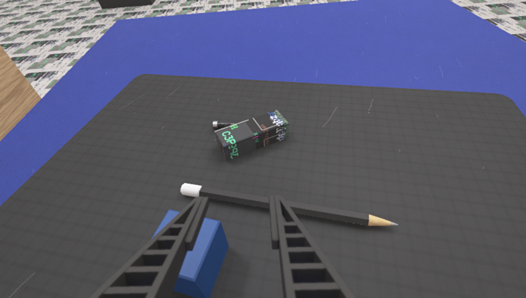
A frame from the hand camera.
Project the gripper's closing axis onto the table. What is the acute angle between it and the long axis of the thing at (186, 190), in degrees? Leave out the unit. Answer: 14
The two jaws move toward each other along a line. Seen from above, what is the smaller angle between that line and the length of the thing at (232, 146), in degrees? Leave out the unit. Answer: 25
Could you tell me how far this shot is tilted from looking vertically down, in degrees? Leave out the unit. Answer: 45
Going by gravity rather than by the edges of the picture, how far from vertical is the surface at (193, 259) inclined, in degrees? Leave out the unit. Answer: 90
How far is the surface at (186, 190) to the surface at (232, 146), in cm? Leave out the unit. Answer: 4.9
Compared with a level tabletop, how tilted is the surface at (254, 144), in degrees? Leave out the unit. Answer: 90
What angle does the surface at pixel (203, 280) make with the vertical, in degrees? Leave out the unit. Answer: 0
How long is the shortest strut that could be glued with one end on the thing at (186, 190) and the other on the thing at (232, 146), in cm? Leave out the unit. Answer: 3.1
